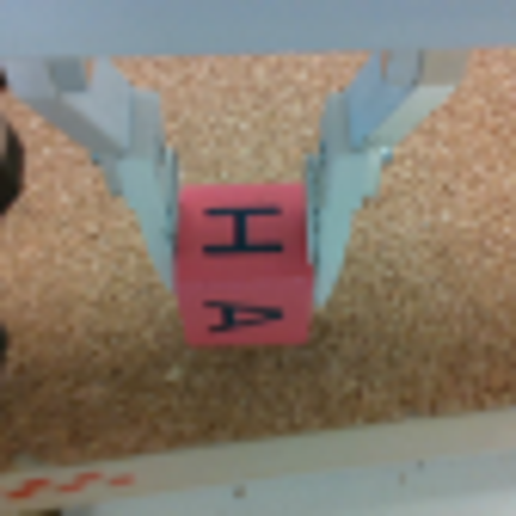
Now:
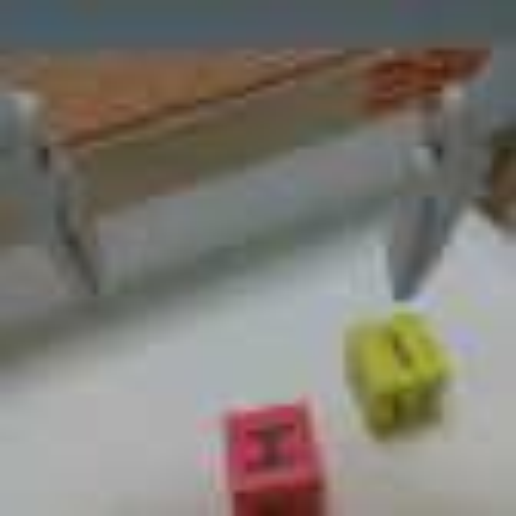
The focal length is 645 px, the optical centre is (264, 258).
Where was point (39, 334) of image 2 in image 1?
out of view
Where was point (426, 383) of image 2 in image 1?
out of view
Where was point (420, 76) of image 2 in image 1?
out of view
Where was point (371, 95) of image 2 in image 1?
out of view
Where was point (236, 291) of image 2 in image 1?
out of view
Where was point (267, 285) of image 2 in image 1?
out of view
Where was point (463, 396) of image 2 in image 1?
out of view
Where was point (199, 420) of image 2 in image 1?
out of view
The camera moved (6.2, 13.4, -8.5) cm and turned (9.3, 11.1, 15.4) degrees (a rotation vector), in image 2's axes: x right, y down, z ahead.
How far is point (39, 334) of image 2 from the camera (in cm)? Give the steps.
Same point in image 1: out of view, so can't triangulate
Estimated depth ≈ 32.5 cm
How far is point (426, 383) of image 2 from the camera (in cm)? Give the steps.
Same point in image 1: out of view, so can't triangulate
Estimated depth ≈ 25.8 cm
